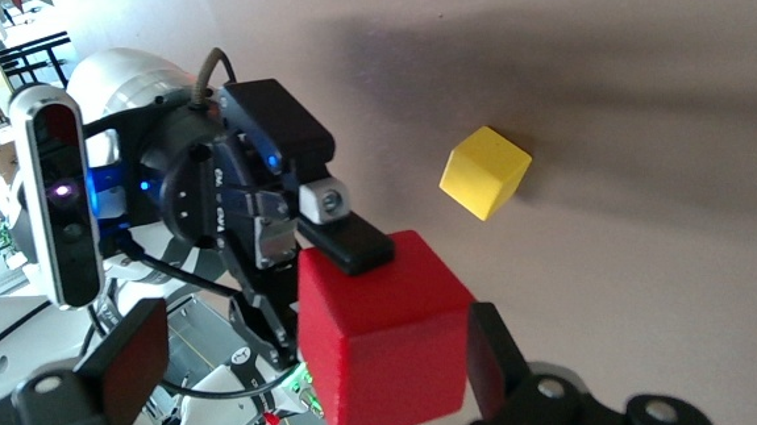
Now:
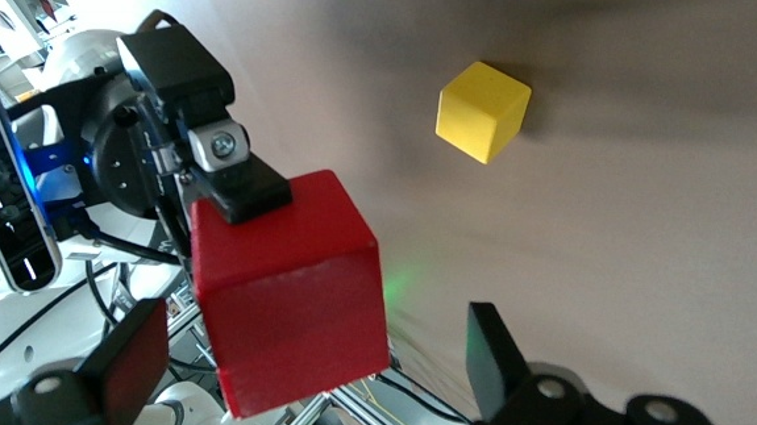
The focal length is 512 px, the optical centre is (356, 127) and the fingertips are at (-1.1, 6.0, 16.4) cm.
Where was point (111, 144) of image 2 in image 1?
[181, 175]
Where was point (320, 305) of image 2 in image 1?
[424, 356]
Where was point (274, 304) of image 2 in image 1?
[390, 352]
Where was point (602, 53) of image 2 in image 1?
[602, 137]
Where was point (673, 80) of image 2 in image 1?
[662, 171]
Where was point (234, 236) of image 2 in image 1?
[354, 287]
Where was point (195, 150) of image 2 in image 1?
[303, 202]
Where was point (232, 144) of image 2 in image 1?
[337, 200]
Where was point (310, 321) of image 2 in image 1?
[415, 370]
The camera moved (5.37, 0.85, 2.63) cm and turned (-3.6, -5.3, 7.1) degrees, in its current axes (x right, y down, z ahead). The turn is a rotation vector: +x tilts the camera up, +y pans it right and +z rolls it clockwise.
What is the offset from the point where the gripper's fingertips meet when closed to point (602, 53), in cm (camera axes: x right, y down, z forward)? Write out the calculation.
In image 1: (602, 137)
Lens distortion: small
With the camera's turn undone = (602, 137) rotated by (3.6, 5.3, -7.1) degrees = (661, 69)
Shift in x = 661 − 602 = 59 px
Pixels from centre = 661 − 356 = 305 px
Depth = (focal length × move right − pixels from centre × move ahead) / shift = (512 × 5.37 − 305 × 2.63) / 59 = (2749.44 − 802.15) / 59 = 1947.29 / 59 = 33.0 cm
Right of the camera ≈ 16.1 cm
Down from the camera ≈ -4.8 cm
Offset = (right, down, depth) − fingertips = (16.1, -4.8, 33.0) − (-1.1, 6.0, 16.4) = (17.2, -10.8, 16.6) cm
Between the fingers? no
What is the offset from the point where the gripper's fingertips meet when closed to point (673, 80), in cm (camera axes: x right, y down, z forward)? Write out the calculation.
In image 1: (662, 171)
Lens distortion: small
With the camera's turn undone = (662, 171) rotated by (3.6, 5.3, -7.1) degrees = (731, 97)
Shift in x = 731 − 673 = 58 px
Pixels from centre = 731 − 356 = 375 px
Depth = (focal length × move right − pixels from centre × move ahead) / shift = (512 × 5.37 − 375 × 2.63) / 58 = (2749.44 − 986.25) / 58 = 1763.19 / 58 = 30.4 cm
Right of the camera ≈ 19.1 cm
Down from the camera ≈ -2.8 cm
Offset = (right, down, depth) − fingertips = (19.1, -2.8, 30.4) − (-1.1, 6.0, 16.4) = (20.2, -8.8, 14.0) cm
Between the fingers? no
